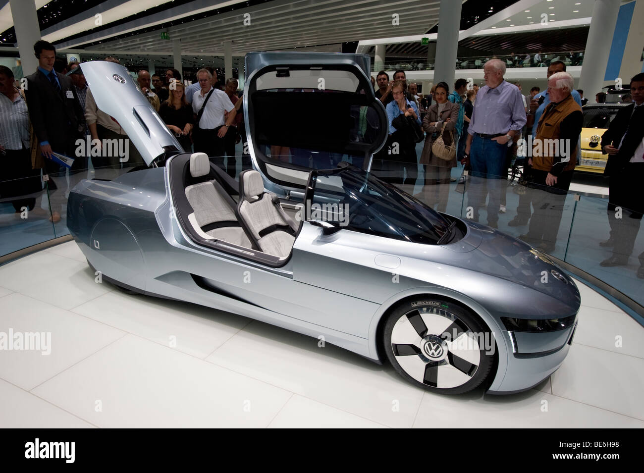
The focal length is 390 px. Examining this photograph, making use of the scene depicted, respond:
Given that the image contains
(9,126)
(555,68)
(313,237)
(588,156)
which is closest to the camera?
(313,237)

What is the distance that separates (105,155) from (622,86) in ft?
40.9

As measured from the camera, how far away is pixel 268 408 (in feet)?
6.34

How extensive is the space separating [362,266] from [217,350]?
109 centimetres

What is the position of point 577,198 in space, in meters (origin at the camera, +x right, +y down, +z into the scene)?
(2.17, -0.32, 3.31)

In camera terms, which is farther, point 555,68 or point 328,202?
point 555,68

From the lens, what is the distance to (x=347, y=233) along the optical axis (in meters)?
2.12

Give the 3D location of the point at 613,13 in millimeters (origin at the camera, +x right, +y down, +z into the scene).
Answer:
(7343, -5624, 9844)

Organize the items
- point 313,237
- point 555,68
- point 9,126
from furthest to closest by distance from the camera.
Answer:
point 555,68 > point 9,126 > point 313,237

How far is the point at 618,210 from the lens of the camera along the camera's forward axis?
3057mm

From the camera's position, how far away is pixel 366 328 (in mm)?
2047

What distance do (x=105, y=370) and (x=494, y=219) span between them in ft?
12.0

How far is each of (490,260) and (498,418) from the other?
2.53ft

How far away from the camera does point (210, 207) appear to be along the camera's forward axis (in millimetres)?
2949

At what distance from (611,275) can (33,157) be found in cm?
574

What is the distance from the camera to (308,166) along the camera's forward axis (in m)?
3.81

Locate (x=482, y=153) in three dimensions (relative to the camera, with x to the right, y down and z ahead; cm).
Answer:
(177, -91, 430)

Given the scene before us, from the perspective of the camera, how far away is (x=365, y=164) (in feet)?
11.6

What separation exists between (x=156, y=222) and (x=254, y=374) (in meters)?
1.17

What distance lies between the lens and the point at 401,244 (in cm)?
203

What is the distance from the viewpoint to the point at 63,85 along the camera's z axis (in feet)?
14.1
